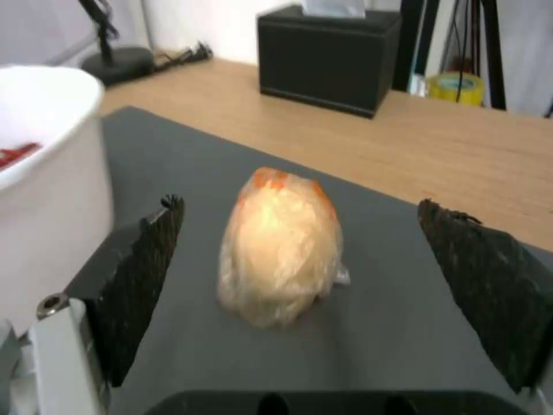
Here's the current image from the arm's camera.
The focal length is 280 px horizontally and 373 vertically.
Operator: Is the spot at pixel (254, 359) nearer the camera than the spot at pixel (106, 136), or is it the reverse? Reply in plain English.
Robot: Between the spot at pixel (254, 359) and the spot at pixel (106, 136), the lens is nearest to the spot at pixel (254, 359).
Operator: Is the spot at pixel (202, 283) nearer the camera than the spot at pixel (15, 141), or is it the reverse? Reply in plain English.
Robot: Between the spot at pixel (202, 283) and the spot at pixel (15, 141), the lens is nearest to the spot at pixel (202, 283).
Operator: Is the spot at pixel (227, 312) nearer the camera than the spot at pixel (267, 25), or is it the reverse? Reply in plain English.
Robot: Between the spot at pixel (227, 312) and the spot at pixel (267, 25), the lens is nearest to the spot at pixel (227, 312).
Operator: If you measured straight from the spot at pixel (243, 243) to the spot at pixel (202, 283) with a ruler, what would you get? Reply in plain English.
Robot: The spot at pixel (243, 243) and the spot at pixel (202, 283) are 6.8 centimetres apart.
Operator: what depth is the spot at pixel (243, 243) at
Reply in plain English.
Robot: Measured from the camera, the spot at pixel (243, 243) is 18.7 centimetres away.
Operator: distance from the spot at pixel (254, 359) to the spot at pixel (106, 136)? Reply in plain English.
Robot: The segment joining the spot at pixel (254, 359) and the spot at pixel (106, 136) has a length of 35.5 centimetres.
